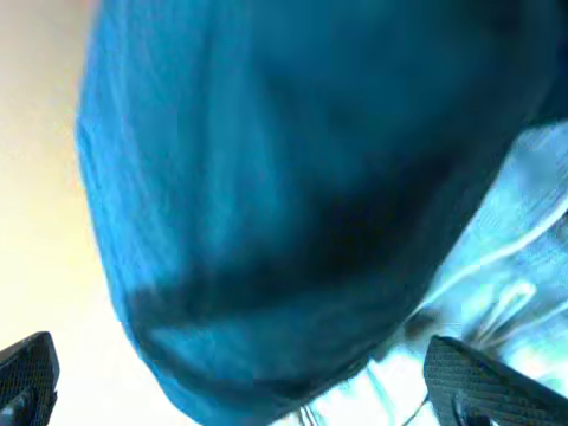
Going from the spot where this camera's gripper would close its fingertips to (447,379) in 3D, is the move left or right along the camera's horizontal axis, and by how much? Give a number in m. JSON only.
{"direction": "right", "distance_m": 0.046}

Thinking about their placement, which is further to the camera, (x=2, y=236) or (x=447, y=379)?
(x=2, y=236)

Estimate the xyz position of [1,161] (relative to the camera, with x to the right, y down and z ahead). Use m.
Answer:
(-0.255, -0.047, 0.323)

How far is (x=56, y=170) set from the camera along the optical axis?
36.1cm

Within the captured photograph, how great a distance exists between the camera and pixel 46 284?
0.45 metres

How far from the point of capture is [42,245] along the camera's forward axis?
409mm

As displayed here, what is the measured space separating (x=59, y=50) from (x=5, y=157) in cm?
11.2

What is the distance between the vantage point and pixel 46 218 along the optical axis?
0.39m

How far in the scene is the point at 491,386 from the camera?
75mm

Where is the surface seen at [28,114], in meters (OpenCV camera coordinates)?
(-0.221, -0.086, 0.311)

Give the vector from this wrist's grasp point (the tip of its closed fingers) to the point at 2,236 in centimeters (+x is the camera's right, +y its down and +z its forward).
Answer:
(-28.4, -1.0, 27.8)

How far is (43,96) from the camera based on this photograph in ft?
1.01

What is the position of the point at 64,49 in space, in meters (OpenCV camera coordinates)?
(-0.178, -0.133, 0.295)

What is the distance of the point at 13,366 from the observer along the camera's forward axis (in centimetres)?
7.1

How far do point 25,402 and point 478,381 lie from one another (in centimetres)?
9.3

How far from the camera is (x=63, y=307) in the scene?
1.619 feet

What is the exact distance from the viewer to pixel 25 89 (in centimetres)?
29.6

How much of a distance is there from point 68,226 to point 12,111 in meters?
0.15

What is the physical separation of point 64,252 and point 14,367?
418 mm

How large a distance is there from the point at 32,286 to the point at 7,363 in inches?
17.85
